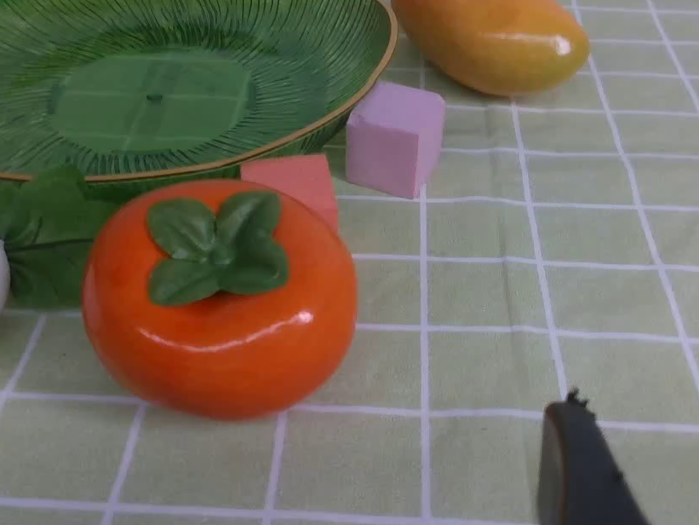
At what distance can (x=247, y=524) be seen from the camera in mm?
232

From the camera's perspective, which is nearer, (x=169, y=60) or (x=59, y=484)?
(x=59, y=484)

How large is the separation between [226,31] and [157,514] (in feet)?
1.010

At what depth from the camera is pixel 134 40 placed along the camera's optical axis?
451mm

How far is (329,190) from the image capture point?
29.3 centimetres

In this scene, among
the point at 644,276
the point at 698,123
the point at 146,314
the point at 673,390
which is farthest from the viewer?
the point at 698,123

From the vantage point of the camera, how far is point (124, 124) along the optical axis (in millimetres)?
391

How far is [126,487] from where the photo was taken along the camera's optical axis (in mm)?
242

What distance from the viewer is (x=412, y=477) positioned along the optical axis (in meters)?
0.243

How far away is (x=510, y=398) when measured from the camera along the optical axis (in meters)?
0.265

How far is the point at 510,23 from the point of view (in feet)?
1.230

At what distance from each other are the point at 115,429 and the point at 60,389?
29 millimetres

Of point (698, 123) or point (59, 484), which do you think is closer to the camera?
point (59, 484)

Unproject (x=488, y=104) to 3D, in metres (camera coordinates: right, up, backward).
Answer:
(0.073, 0.083, -0.406)

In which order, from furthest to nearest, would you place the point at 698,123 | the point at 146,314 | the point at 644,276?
the point at 698,123, the point at 644,276, the point at 146,314

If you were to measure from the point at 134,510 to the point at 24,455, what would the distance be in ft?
0.146

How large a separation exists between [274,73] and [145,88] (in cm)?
7.0

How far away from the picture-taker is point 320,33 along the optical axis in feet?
1.444

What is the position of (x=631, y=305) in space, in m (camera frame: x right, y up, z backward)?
(0.108, -0.017, -0.297)

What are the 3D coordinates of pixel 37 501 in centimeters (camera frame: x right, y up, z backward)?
(-9.6, -7.3, -23.8)

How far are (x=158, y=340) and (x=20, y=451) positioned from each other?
7.1 centimetres

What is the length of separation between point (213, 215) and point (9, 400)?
98mm
